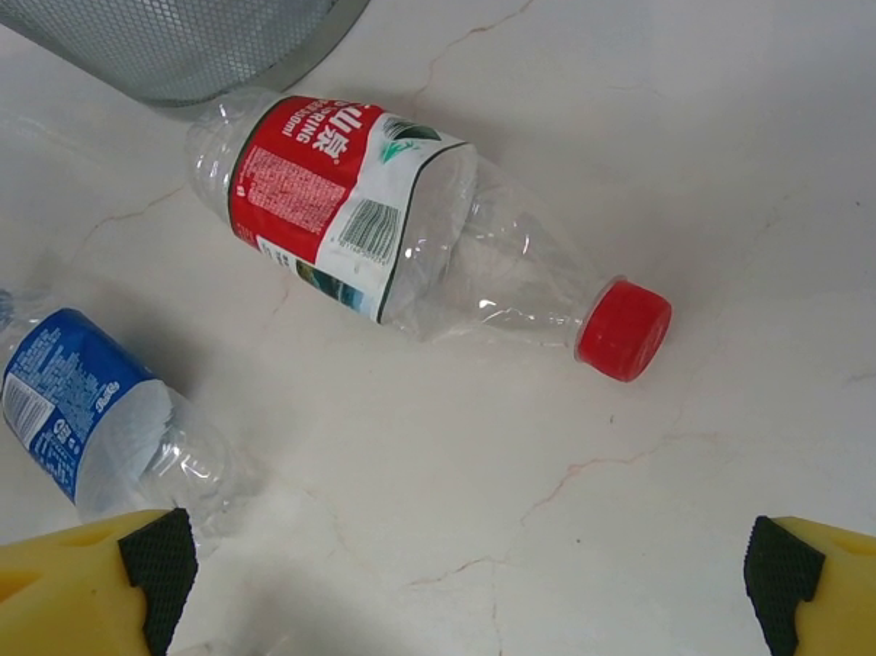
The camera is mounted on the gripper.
Q: State which side of the image the red-and-white label at column 349, row 193 should be moved toward to align with the gripper.
A: right
Q: On which side of the barcode at column 375, row 230 does the gripper appear in the picture, right or left?
A: right
Q: If the gripper has to get away from the red-and-white label at column 349, row 193, which way should it move vertically in the image, down or up?
A: down
